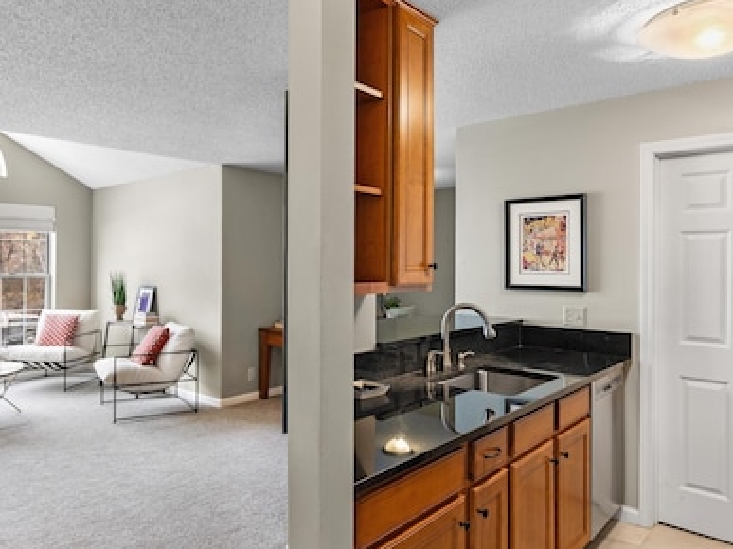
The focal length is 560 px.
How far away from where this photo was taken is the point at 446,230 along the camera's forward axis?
6.74m

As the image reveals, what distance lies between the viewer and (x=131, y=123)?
3760 millimetres

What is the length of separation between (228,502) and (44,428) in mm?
2248

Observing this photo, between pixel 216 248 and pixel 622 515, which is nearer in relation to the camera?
pixel 622 515

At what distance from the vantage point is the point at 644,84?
2.97 metres

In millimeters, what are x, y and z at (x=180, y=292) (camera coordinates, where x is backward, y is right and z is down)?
(-5714, -1973, 192)

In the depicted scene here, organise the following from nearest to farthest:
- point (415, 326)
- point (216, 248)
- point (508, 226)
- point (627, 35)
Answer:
1. point (627, 35)
2. point (415, 326)
3. point (508, 226)
4. point (216, 248)

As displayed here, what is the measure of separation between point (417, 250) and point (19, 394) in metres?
5.28

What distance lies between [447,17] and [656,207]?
5.49ft

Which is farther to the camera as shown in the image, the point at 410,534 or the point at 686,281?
the point at 686,281

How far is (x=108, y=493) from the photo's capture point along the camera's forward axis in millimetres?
3231

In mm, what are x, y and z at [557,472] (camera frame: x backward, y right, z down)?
(-2334, 764, 802)

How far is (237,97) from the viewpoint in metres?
3.20

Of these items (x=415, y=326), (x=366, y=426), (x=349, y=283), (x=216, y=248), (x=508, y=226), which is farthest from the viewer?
(x=216, y=248)

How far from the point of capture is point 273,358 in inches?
224

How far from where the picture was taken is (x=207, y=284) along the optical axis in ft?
17.8

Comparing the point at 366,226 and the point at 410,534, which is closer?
the point at 410,534

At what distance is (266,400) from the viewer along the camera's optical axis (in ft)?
18.3

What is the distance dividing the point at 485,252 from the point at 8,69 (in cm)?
290

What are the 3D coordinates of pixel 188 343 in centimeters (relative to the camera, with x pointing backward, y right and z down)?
(-518, -171, 66)

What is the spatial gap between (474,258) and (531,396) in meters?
1.64

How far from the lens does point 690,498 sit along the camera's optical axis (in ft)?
10.1

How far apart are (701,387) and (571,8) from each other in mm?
2080
